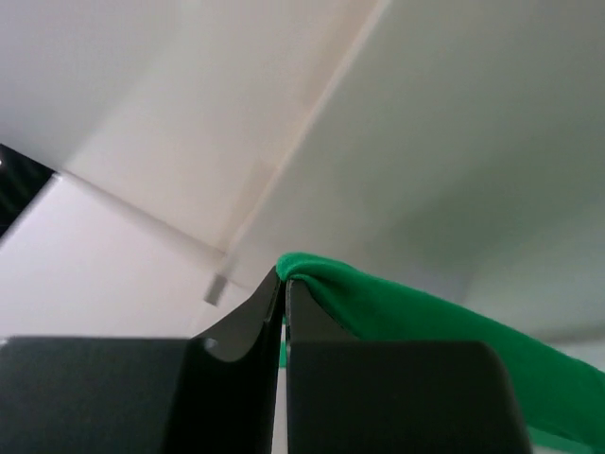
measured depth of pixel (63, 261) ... 0.853 m
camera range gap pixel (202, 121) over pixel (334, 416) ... 0.528 m
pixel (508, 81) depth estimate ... 0.285 m
